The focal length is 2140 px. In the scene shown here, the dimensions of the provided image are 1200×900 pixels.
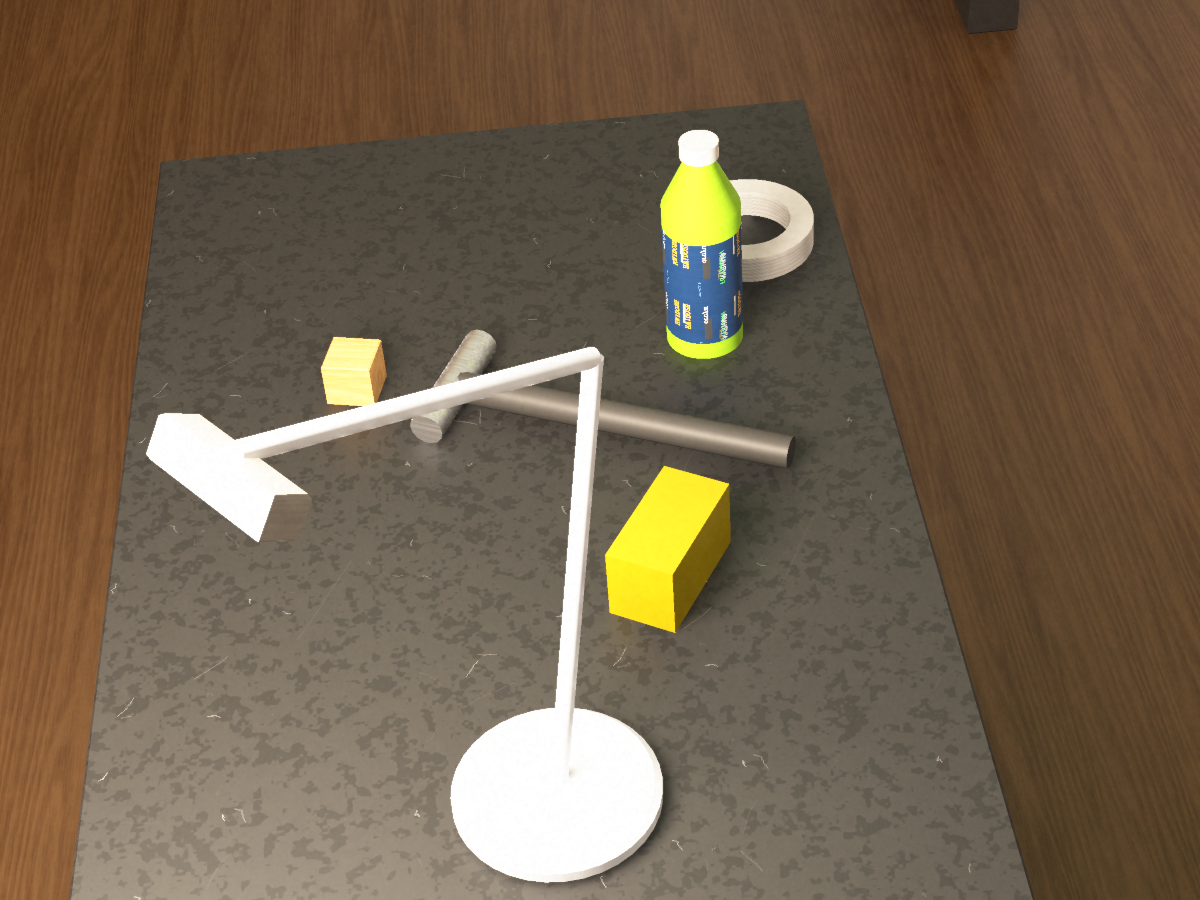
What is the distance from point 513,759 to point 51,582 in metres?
1.187

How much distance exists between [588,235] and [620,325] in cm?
12.9

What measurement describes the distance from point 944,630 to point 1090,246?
56.08 inches

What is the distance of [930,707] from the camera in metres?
1.421

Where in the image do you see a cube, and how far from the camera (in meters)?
[353,371], 1.663 meters

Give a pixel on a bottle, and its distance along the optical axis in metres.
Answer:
(702,252), 1.636 metres

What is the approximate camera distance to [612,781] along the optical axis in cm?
136.7

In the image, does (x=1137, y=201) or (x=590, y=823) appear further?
(x=1137, y=201)

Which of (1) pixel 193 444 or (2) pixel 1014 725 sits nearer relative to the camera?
(1) pixel 193 444

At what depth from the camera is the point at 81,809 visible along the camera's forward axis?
139.9cm

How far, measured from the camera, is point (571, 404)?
5.372 ft

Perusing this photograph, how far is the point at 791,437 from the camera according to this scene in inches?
62.68

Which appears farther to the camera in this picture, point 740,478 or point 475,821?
point 740,478

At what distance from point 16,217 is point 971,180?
1.320 meters

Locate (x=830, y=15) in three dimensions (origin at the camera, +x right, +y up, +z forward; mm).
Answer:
(351, 661, 3252)

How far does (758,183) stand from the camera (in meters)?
1.841

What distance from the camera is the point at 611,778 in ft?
4.490

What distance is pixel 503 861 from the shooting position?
4.359 feet

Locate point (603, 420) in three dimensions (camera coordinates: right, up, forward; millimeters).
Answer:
(3, 22, 1630)
